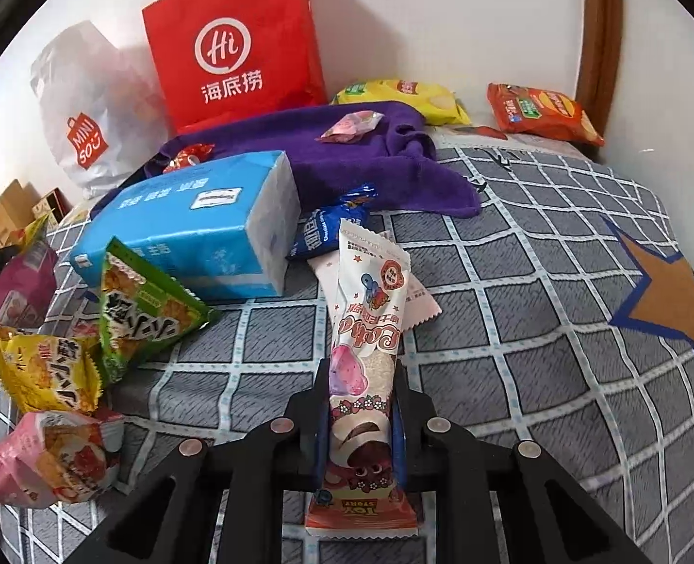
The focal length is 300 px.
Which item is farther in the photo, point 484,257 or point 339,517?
point 484,257

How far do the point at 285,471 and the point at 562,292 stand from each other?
0.539 ft

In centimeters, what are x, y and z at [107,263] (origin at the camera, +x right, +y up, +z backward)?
(-11.5, 1.0, -10.9)

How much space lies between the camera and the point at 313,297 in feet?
0.54

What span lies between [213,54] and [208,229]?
0.34 metres

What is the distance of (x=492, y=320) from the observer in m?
0.14

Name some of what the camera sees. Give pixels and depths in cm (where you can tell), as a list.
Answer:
- bedspread (523, 350): 12.4 cm
- pink bag (48, 456)
- green bag (145, 311): 12.6 cm
- yellow bag (44, 369)
- blue tissue pack (199, 223): 13.0 cm
- small blue pack (330, 229): 16.8 cm

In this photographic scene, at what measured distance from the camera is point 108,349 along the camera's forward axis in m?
0.12

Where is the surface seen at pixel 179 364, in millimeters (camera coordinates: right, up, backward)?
(-91, -44, -140)

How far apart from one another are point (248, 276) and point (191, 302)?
35 mm

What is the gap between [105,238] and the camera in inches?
5.51

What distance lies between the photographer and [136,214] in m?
0.15

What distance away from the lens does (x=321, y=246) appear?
16.8 cm

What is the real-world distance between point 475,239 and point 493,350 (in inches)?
3.30

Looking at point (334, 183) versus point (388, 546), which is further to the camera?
point (334, 183)

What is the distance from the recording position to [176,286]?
0.445 feet

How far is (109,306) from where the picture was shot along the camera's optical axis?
11.3 cm

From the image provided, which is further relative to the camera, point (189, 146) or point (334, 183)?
point (189, 146)
